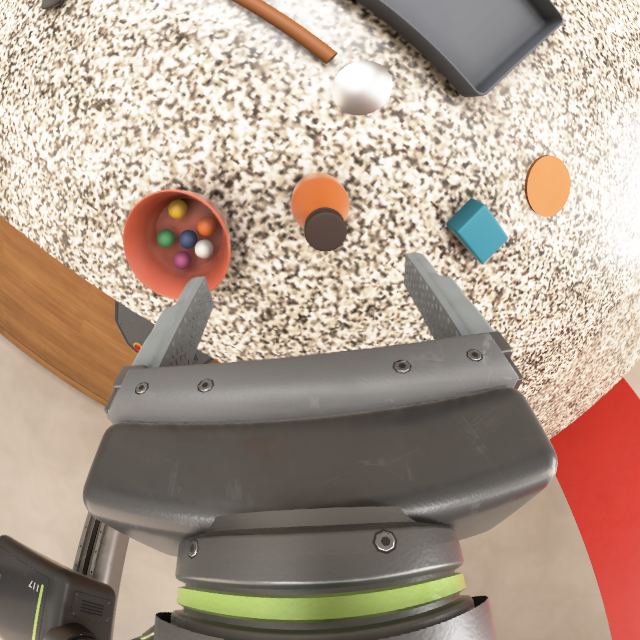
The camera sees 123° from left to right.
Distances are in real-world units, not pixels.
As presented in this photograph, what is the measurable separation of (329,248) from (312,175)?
0.334 feet

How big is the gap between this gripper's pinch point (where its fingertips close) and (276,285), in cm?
18.1

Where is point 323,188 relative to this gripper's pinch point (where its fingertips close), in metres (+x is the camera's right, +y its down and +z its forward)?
(0.011, -0.081, 0.058)

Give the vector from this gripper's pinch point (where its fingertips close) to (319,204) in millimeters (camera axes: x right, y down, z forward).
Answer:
(7, -60, 42)

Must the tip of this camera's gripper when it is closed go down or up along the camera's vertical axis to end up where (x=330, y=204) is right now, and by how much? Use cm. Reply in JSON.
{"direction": "up", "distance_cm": 6.1}

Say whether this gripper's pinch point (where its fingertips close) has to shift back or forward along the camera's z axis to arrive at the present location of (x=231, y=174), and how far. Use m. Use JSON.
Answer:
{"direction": "forward", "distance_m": 0.100}

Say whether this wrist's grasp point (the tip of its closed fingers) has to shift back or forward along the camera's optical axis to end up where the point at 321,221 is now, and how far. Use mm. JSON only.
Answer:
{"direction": "forward", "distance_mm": 21}

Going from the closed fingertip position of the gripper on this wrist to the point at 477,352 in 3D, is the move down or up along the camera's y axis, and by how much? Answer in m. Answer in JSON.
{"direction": "down", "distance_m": 0.031}

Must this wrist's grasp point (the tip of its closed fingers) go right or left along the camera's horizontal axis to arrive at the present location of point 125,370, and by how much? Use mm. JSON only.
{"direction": "left", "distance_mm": 64}

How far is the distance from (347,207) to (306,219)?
0.06 m

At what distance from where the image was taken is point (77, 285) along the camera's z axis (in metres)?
1.24

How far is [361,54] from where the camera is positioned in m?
0.20

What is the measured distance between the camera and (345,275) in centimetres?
33.4

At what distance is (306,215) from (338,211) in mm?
24

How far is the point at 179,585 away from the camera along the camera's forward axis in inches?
49.45

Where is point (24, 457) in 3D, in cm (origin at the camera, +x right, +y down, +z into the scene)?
(-190.6, 88.7, 109.6)

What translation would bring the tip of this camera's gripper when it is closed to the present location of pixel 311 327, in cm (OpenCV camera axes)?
(-0.3, 3.2, 21.2)

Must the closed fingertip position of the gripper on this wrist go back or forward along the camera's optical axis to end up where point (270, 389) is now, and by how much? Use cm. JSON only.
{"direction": "back", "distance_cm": 9.2}

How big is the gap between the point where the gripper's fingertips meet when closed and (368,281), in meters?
0.19

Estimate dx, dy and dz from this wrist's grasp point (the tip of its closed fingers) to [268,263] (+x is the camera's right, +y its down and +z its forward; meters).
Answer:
(-0.049, -0.039, 0.159)
